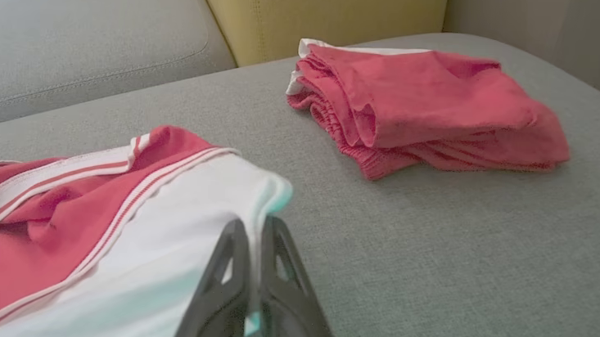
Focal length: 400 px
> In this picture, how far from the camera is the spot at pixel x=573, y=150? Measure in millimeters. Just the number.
313
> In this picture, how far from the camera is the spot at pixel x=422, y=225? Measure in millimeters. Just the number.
255
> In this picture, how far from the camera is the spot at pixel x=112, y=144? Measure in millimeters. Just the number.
334
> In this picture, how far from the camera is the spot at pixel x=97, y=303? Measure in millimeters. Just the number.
120
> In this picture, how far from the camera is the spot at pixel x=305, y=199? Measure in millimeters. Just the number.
272
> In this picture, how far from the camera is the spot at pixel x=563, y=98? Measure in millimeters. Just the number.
379
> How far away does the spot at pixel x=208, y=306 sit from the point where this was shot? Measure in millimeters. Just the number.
74
